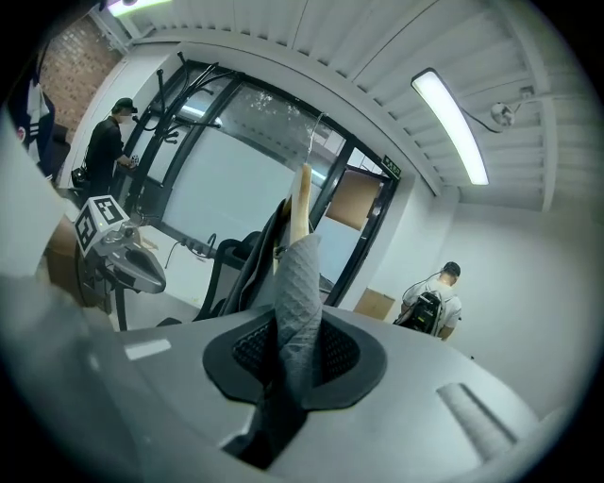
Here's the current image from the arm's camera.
Depth comparison between the point at (330, 283) and the point at (243, 151): which is farther?
the point at (330, 283)

Give me the range from the camera to the point at (320, 110).
143 centimetres

Relative to the camera, is the point at (204, 196) farther off than the point at (343, 174)? Yes or no?
no

